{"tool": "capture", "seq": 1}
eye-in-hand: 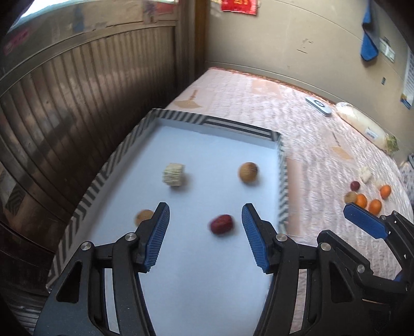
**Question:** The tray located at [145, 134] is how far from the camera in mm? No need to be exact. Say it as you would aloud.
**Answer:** Two hundred fifty millimetres.

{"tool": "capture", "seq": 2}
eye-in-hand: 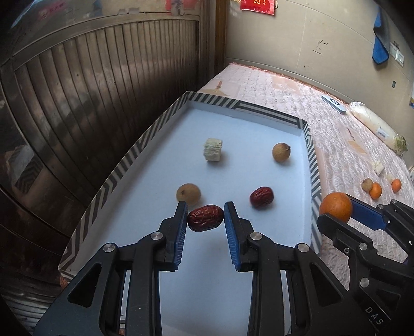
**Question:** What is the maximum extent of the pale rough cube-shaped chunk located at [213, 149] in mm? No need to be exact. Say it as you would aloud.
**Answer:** Twenty-nine millimetres.

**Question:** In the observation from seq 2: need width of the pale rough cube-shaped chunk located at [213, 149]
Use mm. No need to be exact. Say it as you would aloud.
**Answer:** Twenty-one millimetres.

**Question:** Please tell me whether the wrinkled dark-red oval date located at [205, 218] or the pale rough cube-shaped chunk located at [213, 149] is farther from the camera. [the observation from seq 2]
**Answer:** The pale rough cube-shaped chunk.

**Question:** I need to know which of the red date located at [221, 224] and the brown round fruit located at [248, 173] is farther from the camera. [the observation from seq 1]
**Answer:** The brown round fruit.

